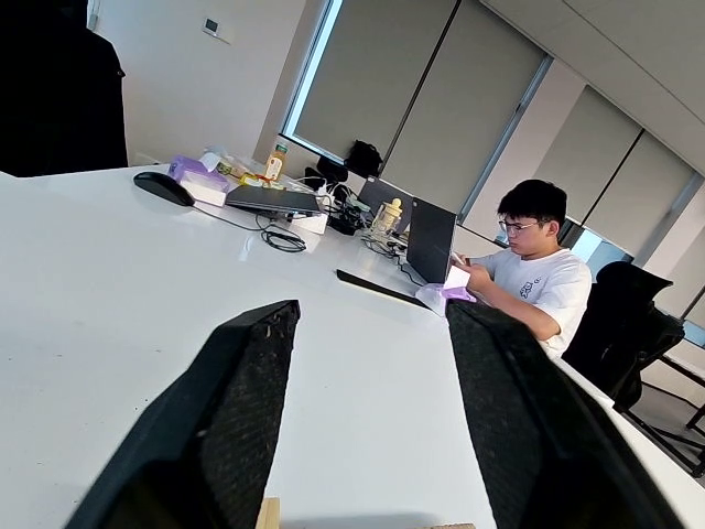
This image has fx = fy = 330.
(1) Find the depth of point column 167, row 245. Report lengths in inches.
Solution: 17.6 inches.
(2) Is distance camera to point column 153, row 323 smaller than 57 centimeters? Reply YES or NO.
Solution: YES.
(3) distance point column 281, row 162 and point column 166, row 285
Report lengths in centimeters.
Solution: 97.1 centimeters.
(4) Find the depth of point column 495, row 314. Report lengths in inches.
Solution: 3.2 inches.
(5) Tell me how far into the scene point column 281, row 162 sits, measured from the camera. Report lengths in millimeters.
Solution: 1216 millimeters.
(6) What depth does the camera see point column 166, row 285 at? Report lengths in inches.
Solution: 14.2 inches.
